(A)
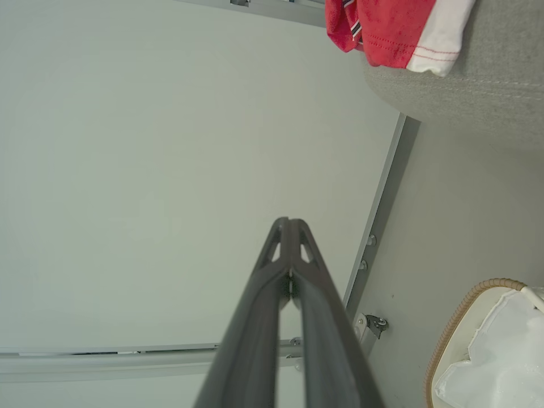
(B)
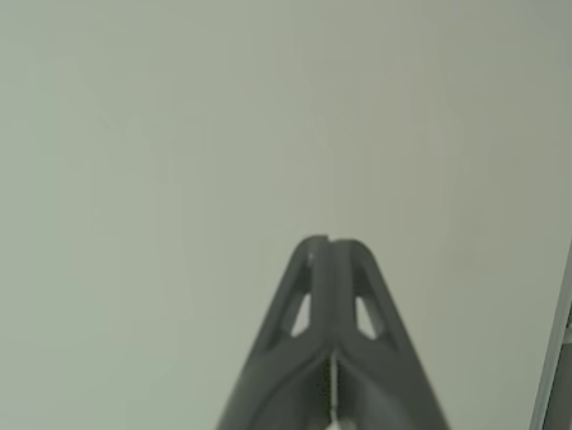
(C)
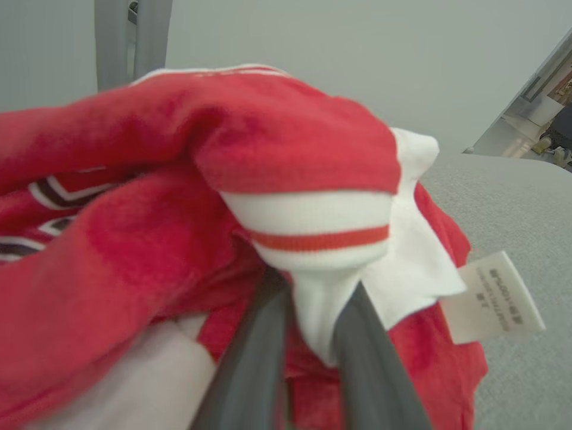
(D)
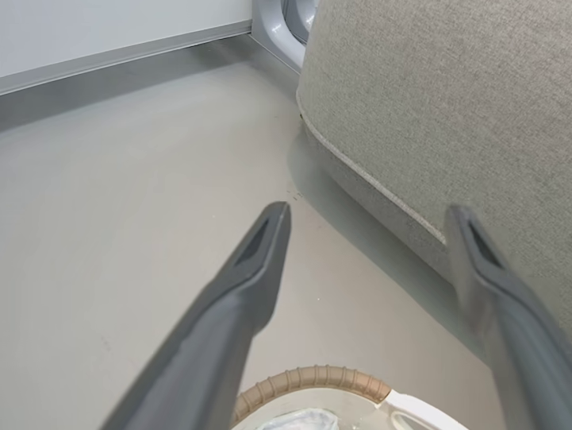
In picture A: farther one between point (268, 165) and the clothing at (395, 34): Point (268, 165)
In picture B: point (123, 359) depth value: 80.1 centimetres
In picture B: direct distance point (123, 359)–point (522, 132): 56.4 centimetres
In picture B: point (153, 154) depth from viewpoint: 70.5 centimetres
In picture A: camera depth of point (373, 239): 84.2 centimetres
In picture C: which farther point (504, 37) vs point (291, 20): Point (504, 37)
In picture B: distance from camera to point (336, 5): 65.4 centimetres
